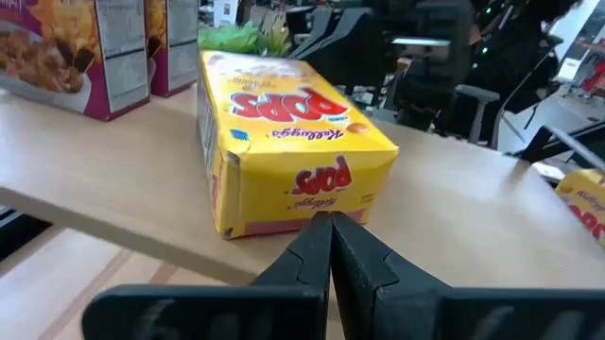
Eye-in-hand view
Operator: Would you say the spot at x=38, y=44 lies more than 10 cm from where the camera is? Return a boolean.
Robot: True
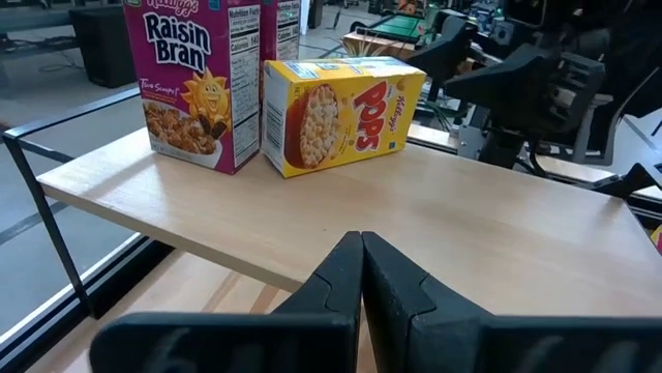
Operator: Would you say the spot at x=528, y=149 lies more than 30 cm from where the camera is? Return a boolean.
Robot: True
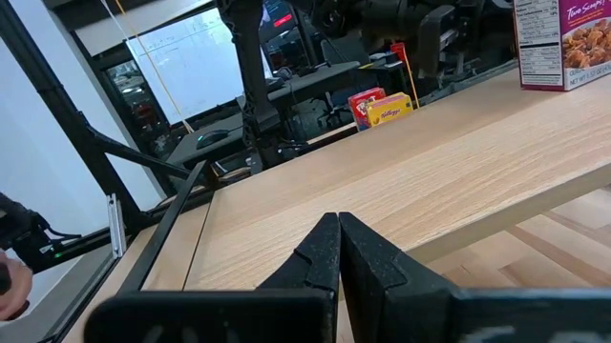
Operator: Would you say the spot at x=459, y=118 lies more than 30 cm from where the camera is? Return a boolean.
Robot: False
